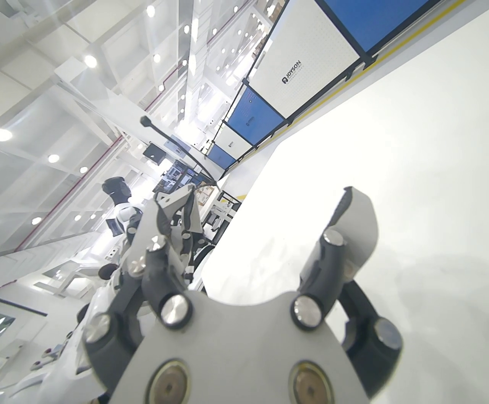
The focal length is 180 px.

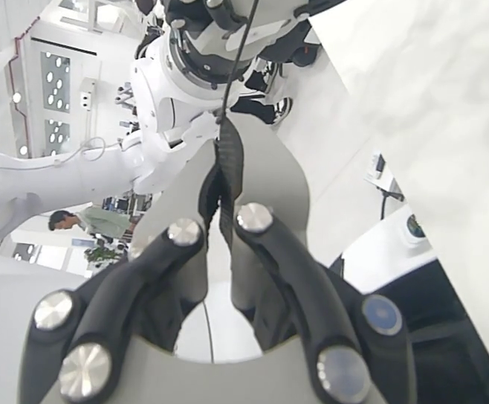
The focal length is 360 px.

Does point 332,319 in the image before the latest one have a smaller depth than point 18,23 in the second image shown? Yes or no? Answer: yes
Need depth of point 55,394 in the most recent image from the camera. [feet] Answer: 0.2 feet
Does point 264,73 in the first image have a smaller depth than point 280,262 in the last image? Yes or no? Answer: no
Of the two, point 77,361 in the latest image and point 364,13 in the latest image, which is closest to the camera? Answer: point 77,361 in the latest image
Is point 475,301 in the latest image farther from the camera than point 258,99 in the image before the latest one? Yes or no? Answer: no
